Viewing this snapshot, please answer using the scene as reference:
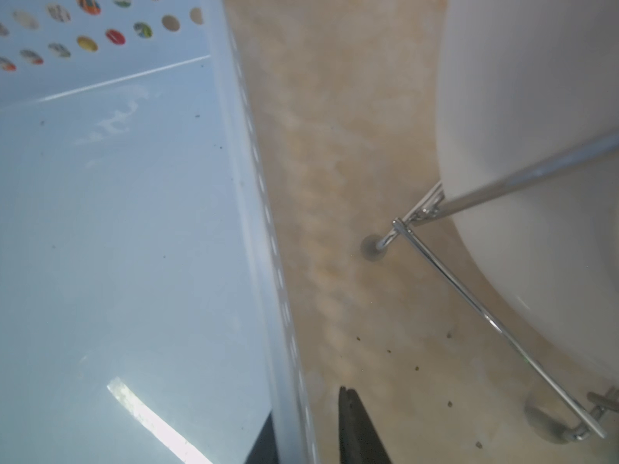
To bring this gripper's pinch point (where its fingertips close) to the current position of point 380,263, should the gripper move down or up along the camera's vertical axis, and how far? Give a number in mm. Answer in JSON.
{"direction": "up", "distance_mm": 40}

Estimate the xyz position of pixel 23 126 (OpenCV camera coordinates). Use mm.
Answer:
(-153, -53, 148)

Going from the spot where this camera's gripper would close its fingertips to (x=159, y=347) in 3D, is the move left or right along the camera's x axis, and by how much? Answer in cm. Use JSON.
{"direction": "left", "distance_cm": 7.9}

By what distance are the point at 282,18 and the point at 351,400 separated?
18.2 centimetres

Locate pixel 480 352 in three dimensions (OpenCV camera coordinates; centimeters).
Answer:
(8.3, 5.5, 12.0)

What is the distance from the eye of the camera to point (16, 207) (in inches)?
5.71

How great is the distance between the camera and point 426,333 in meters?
0.123

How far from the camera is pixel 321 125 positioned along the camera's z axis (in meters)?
0.146

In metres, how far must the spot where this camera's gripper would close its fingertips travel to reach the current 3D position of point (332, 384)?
0.035

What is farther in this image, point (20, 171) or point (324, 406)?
point (20, 171)

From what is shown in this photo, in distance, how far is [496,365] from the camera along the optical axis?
11.9 centimetres

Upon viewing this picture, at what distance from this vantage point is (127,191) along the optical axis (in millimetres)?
142

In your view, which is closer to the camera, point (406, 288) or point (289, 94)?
point (406, 288)

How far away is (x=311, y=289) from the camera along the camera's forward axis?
13.1cm

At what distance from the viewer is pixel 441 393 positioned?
119 mm

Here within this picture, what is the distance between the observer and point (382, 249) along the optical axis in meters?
0.132

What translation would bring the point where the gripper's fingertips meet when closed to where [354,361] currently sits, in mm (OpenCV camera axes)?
(18, 4, 32)

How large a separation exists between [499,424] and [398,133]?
5.63 inches

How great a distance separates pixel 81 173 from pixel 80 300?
0.063 meters

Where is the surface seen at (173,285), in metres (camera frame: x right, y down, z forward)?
(-0.069, 0.026, 0.135)

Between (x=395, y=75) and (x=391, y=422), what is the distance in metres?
0.168

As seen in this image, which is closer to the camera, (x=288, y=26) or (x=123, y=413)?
(x=123, y=413)

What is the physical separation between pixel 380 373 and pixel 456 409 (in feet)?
0.127

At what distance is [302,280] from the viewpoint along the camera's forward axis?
13.3cm

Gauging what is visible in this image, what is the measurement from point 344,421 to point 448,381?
0.077 meters
